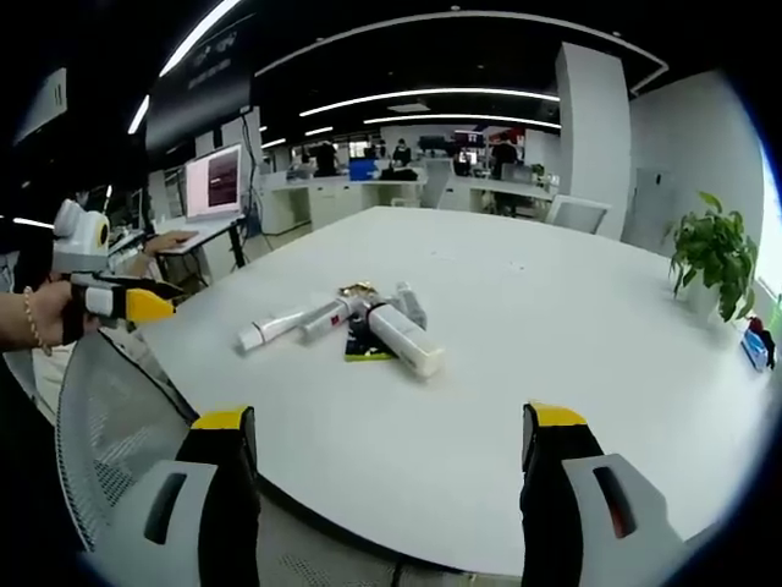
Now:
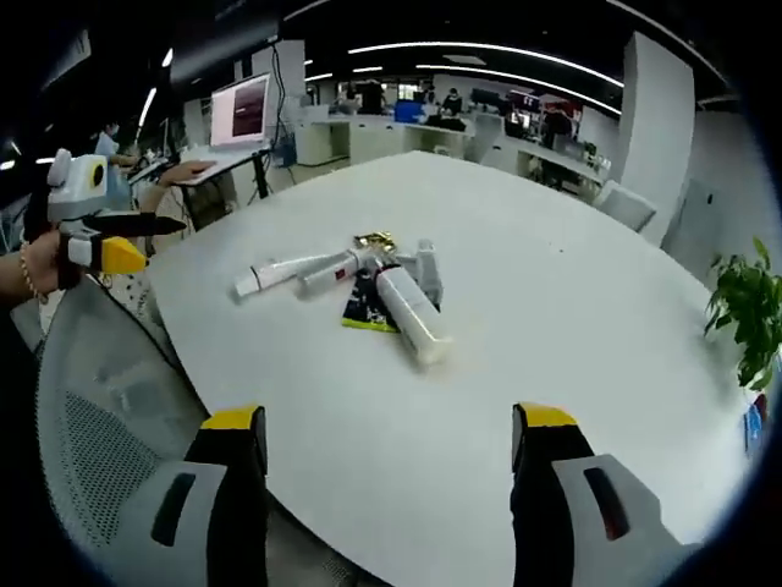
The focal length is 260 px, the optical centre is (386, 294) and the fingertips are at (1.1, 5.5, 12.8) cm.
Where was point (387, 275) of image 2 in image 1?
[377, 313]
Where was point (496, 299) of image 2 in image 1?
[473, 317]
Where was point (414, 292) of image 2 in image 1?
[404, 321]
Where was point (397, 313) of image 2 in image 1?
[392, 341]
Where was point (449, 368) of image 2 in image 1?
[447, 379]
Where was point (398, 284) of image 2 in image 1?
[388, 318]
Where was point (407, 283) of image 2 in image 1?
[396, 315]
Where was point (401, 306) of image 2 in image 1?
[394, 334]
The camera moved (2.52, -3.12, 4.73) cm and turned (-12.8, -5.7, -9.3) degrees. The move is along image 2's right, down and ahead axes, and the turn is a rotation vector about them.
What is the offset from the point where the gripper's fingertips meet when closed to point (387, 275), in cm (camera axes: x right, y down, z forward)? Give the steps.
Match in image 1: (377, 313)
Lens distortion: small
Without the rotation = (377, 313) rotated by (12.8, 5.7, 9.3) degrees = (405, 255)
Disparity in y = 255 - 275 = -20 px
Pixels from centre = 255 - 294 = -39 px
Depth = (focal length * move down - pixels from centre * move ahead) / disparity = (260 * (-3.12) - (-39) * 4.73) / (-20) = (-811.2 - (-184.47)) / (-20) = -626.73 / (-20) = 31.3 cm
Right of the camera = (x - centre x) * depth / focal length = (387 - 386) * 31.3 / 260 = 0.1 cm
Down from the camera = (y - centre y) * depth / focal length = (275 - 294) * 31.3 / 260 = -2.3 cm
From the fingertips = (right, down, depth) - fingertips = (0.1, -2.3, 31.3) - (1.1, 5.5, 12.8) = (-1.0, -7.8, 18.5) cm
Between the fingers? no
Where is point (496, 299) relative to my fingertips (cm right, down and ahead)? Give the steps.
Match in image 1: (473, 317)
Lens distortion: too large to triangulate
Estimated depth ≈ 34.2 cm
Right of the camera ≈ 15.4 cm
Down from the camera ≈ 0.6 cm
From the fingertips = (right, down, depth) - fingertips = (15.4, 0.6, 34.2) - (1.1, 5.5, 12.8) = (14.3, -4.9, 21.4) cm
Between the fingers? no
